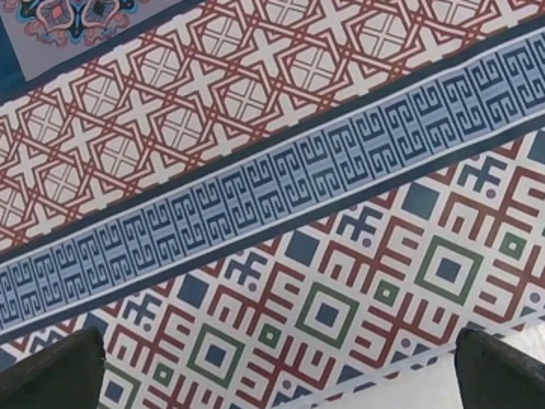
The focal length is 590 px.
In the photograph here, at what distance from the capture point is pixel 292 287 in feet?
0.963

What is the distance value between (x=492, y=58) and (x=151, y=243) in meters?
0.194

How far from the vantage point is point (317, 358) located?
0.932ft

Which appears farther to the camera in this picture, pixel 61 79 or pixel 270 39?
pixel 61 79

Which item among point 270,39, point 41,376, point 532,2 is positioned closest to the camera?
point 41,376

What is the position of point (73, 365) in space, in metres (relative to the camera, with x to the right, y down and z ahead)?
(-0.043, 0.035, 0.125)

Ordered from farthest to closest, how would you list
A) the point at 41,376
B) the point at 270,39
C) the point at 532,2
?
the point at 270,39 → the point at 532,2 → the point at 41,376

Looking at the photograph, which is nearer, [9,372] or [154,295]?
[9,372]

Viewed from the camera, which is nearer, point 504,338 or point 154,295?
point 504,338

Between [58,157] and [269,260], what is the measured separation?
13.9cm

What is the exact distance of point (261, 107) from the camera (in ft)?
1.029

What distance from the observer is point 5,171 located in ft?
1.151

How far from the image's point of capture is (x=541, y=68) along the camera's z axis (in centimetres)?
27.9

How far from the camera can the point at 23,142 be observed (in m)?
0.351

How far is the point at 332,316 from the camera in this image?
0.286m

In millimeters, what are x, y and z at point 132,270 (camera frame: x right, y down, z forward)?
(-75, 36, 319)

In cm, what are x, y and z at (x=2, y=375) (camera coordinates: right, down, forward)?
(-5.1, 3.2, 10.8)

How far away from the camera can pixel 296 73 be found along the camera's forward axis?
0.312 metres

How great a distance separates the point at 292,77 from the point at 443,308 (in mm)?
138

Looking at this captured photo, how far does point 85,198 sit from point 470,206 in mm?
204

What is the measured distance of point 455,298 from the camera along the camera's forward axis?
273 millimetres

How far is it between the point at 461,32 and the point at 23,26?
24.8 cm

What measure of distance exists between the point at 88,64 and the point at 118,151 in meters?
0.056
